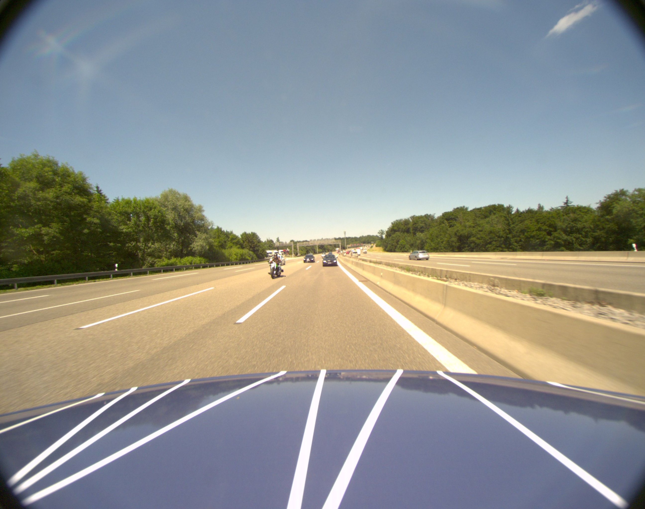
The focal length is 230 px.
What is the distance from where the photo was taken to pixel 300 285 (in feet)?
39.1

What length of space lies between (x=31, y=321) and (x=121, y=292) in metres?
5.71

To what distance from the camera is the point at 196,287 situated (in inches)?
480

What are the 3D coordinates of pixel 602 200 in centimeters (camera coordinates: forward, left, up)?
(6831, -8418, 1705)

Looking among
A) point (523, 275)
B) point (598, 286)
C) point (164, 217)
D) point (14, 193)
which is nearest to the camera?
point (598, 286)

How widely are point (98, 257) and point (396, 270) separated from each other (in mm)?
29821

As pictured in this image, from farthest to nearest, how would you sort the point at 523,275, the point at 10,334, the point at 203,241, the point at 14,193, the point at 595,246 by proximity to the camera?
the point at 595,246 → the point at 203,241 → the point at 14,193 → the point at 523,275 → the point at 10,334

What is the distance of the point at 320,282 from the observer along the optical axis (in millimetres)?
13260

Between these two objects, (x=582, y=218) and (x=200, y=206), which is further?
(x=582, y=218)

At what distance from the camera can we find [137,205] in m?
28.0

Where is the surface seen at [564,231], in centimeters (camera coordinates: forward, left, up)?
(7532, -7996, 860)

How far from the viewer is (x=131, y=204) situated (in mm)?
27883

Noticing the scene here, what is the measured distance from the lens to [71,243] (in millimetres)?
20974

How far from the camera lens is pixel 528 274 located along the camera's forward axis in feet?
41.3

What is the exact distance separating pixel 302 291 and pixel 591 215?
103568 mm

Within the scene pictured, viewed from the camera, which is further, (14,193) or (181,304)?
(14,193)

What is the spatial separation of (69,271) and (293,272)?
68.6ft

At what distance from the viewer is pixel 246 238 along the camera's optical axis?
7753 cm

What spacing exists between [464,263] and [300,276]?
17994 mm

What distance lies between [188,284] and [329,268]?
1312cm

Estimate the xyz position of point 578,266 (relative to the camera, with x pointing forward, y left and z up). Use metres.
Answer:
(16.05, -18.06, -0.65)

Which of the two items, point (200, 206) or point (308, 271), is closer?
point (308, 271)

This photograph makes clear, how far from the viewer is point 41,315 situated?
715 cm
